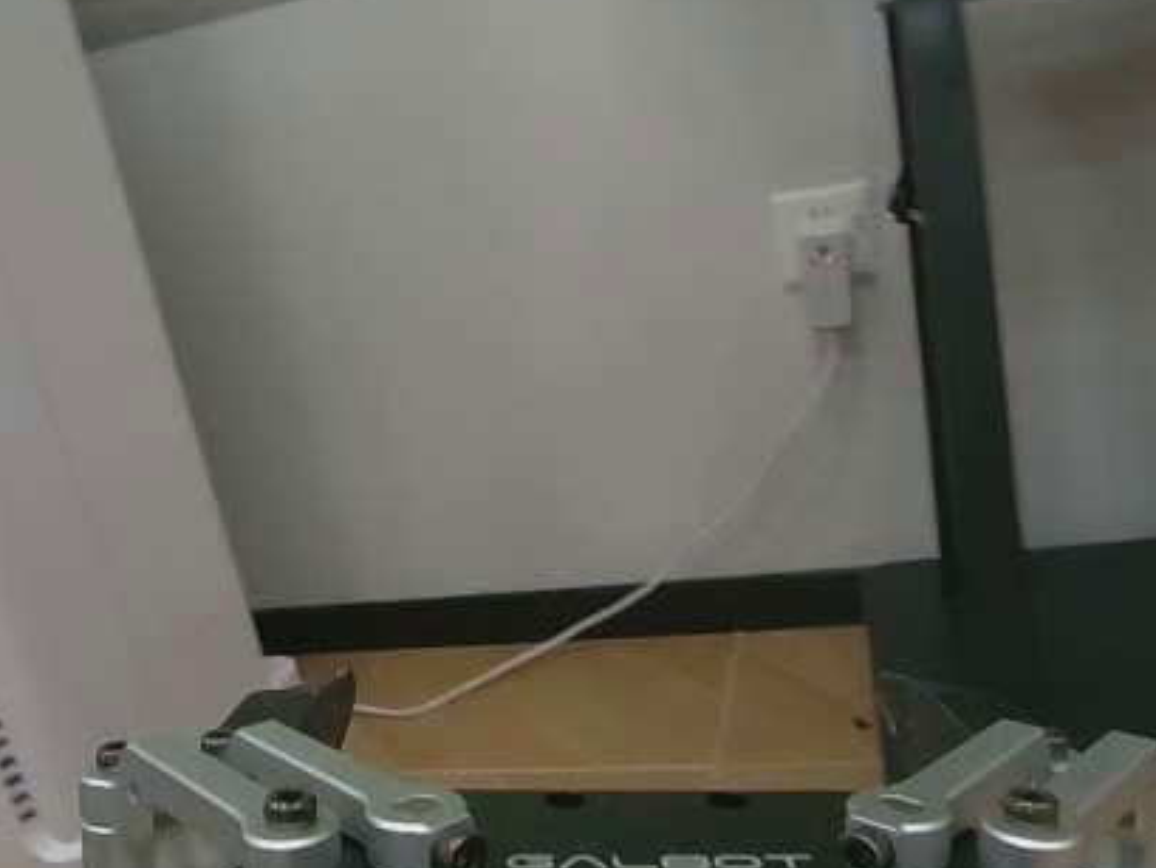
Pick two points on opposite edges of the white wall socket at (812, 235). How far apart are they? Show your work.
Actual size ≈ 9.0 cm
Opposite edges: (775, 241), (878, 226)
Apparent size = sqrt((878 - 775)^2 + (241 - 226)^2) = 104 px
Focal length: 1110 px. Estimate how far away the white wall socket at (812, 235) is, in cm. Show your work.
Distance = focal length * actual size / apparent size = 1110 * 9.0 / 104 = 96.1 cm
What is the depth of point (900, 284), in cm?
98.7
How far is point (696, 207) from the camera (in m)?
1.007
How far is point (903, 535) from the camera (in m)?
1.066
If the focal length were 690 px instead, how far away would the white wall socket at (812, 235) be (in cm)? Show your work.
Distance = focal length * actual size / apparent size = 690 * 9.0 / 104 = 59.7 cm
